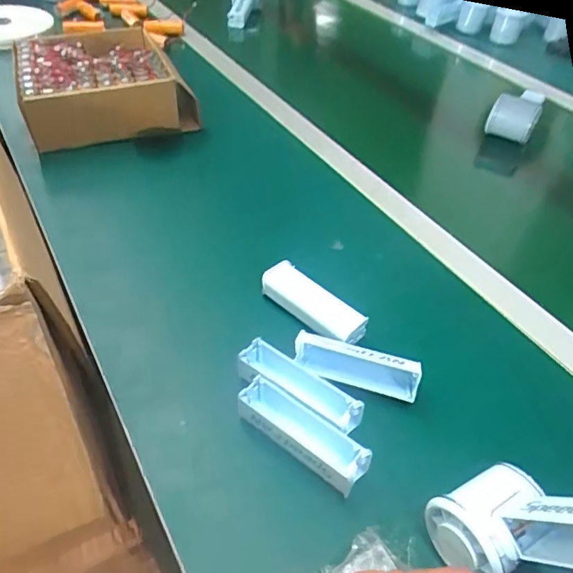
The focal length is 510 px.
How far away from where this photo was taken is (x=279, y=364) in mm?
416

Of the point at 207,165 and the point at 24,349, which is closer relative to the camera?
the point at 24,349

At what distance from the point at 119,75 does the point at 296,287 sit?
35.4cm

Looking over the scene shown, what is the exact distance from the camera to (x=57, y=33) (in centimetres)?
70.0

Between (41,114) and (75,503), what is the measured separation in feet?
1.575

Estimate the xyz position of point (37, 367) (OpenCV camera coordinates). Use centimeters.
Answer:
(-16.9, 5.5, 34.9)

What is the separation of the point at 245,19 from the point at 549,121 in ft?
3.154

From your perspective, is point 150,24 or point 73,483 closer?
point 73,483

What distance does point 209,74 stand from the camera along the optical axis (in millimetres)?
758

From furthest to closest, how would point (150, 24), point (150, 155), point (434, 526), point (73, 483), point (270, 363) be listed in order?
point (150, 24) → point (150, 155) → point (270, 363) → point (73, 483) → point (434, 526)

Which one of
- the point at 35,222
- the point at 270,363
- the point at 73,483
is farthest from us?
the point at 35,222

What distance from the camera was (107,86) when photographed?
626mm

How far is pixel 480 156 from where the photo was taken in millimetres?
735

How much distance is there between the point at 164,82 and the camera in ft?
2.135

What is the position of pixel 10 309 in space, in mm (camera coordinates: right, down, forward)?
(-184, 16, 343)

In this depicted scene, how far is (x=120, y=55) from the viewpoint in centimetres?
68.1

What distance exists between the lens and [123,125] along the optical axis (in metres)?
0.680

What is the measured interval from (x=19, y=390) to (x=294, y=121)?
0.526 m

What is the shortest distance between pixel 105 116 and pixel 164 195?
0.410 feet

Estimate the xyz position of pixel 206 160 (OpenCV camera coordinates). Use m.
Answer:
(-0.108, -0.170, 0.694)

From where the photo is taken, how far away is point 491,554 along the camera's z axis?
29.0 centimetres

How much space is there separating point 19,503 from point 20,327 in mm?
121
